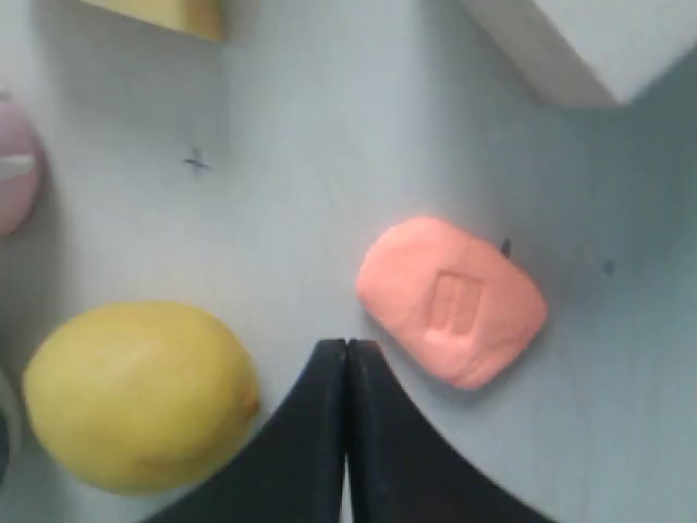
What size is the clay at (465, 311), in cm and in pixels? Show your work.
Physical span ≈ 5.6 cm
Endpoints: (387, 233), (513, 359)
Apparent span = √((513 - 387)² + (359 - 233)²) = 178 px
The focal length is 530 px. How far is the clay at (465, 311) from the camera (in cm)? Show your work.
Depth = focal length × physical span / apparent span = 530 × 5.6 / 178 = 16.7 cm
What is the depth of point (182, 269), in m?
0.19
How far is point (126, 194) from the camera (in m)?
0.18
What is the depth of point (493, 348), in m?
0.17
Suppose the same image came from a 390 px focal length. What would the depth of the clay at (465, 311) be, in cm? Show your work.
Depth = focal length × physical span / apparent span = 390 × 5.6 / 178 = 12.3 cm
